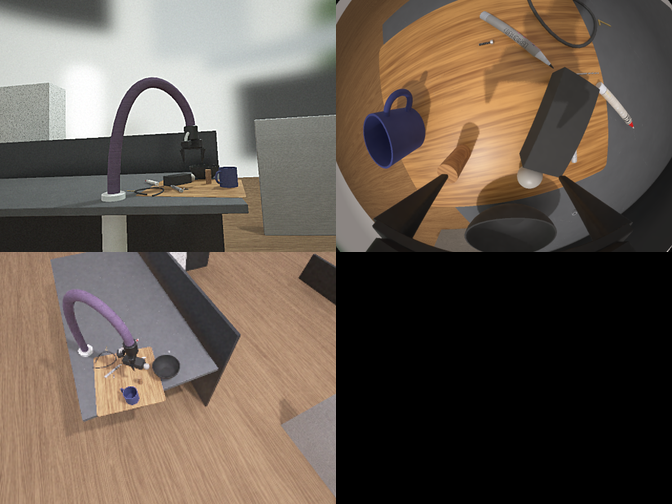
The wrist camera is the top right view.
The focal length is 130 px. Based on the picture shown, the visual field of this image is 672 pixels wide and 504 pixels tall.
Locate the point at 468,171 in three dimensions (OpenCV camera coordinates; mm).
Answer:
(-60, 78, 206)

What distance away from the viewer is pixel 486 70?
0.562 feet

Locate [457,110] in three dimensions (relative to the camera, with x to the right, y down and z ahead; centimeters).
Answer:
(-6.9, -2.3, 18.4)

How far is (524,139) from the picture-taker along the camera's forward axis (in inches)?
7.59

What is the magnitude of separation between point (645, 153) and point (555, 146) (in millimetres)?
366

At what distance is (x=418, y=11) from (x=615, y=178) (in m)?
0.584

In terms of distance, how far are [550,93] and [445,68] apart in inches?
6.16

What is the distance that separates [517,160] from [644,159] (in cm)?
40.3

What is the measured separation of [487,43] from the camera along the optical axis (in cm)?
15.8

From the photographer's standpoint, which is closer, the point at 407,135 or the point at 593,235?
the point at 593,235

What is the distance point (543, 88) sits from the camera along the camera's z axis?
0.176 meters

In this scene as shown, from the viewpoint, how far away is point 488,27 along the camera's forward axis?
0.512 feet

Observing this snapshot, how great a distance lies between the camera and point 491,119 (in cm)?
18.6

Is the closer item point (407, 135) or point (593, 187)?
point (407, 135)

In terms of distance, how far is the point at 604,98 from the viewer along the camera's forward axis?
0.562ft

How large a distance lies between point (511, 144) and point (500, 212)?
10.6 cm

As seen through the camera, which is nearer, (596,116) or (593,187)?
(596,116)

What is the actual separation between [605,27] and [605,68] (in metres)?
0.099

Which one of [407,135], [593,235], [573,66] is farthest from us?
[573,66]

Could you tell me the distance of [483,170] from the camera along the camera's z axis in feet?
0.672

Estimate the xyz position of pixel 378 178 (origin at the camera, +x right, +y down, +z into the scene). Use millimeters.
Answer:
(-1664, 697, 1020)

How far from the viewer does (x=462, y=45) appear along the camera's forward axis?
162 millimetres

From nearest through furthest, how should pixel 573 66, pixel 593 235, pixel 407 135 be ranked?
1. pixel 593 235
2. pixel 407 135
3. pixel 573 66
